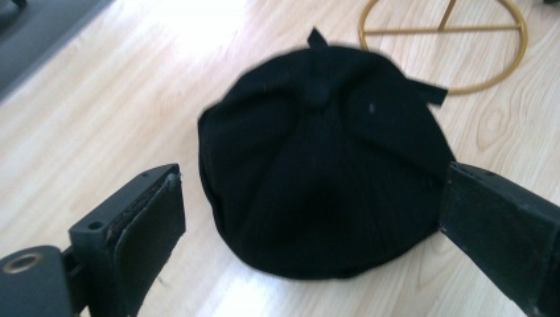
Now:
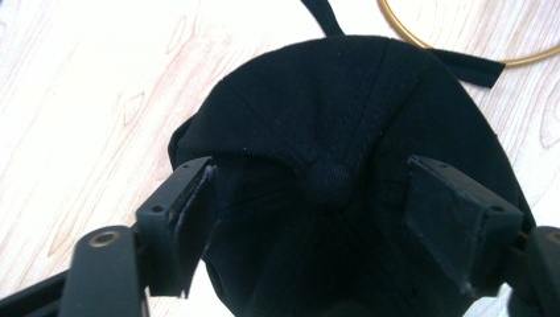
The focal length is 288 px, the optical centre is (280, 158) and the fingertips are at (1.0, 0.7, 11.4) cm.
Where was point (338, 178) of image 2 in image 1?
[322, 89]
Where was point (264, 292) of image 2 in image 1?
[263, 205]
